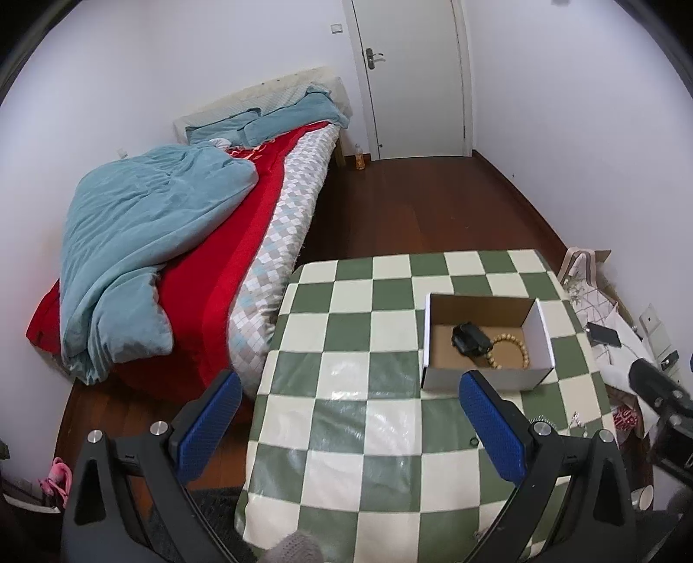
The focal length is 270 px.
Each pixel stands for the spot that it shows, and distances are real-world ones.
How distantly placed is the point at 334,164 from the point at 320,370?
2.214 meters

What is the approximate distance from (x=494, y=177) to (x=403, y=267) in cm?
176.6

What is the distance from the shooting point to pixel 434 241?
1.267 metres

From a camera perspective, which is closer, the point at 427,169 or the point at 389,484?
the point at 389,484

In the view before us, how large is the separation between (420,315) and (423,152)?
214.9 cm

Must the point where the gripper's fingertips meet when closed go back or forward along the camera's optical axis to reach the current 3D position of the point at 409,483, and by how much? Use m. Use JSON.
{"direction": "forward", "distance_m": 0.131}

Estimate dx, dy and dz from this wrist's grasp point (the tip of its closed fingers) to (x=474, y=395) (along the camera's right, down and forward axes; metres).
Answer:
(0.051, 0.006, -0.038)

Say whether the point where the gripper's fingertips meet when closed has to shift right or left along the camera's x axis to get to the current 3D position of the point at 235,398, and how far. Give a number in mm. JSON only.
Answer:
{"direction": "left", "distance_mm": 47}

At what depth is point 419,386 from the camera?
352 millimetres

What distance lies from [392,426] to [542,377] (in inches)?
8.54

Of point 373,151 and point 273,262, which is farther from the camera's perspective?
point 373,151

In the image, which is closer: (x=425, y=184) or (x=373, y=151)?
(x=425, y=184)

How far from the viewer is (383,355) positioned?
0.398m

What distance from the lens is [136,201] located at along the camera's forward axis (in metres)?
0.639

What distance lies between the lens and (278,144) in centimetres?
129.0

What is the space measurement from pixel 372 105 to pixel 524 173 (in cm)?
130.2

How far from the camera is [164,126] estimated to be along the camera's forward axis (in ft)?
5.738

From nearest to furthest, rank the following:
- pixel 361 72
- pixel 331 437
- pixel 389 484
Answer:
pixel 389 484, pixel 331 437, pixel 361 72

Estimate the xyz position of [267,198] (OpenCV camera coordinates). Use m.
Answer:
(-0.252, -0.300, 0.770)

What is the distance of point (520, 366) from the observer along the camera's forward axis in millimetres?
332

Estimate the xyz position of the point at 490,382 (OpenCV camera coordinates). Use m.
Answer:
(0.186, 0.116, 0.299)

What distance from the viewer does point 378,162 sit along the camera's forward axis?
2.122 metres

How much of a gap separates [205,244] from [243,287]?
0.728 ft

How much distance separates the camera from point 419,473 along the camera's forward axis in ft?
0.878

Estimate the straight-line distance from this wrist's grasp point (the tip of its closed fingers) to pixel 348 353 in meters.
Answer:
0.286

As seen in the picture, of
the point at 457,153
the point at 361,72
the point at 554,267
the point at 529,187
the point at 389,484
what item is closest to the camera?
the point at 389,484

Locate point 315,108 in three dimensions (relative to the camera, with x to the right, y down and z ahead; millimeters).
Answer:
(-234, -1339, 1571)
